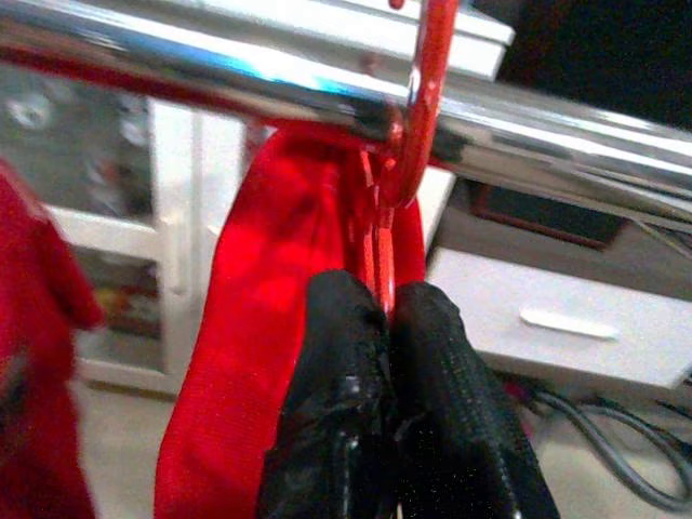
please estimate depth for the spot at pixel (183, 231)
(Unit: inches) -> Approx. 27.3 inches.
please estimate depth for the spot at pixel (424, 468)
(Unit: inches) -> Approx. 2.4 inches.
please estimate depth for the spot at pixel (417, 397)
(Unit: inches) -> Approx. 2.6 inches.
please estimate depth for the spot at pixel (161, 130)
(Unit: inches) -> Approx. 23.4 inches.
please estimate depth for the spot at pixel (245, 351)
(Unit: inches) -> Approx. 5.2 inches.
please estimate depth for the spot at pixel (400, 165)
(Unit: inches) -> Approx. 3.8 inches.
